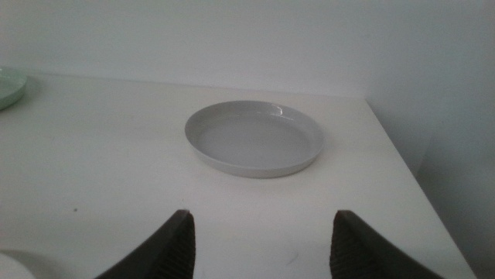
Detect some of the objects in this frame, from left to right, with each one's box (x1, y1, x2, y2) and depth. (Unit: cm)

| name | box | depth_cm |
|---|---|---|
| light green plate | [0, 67, 27, 110] | 57.8 |
| gray plate | [185, 101, 324, 178] | 48.8 |

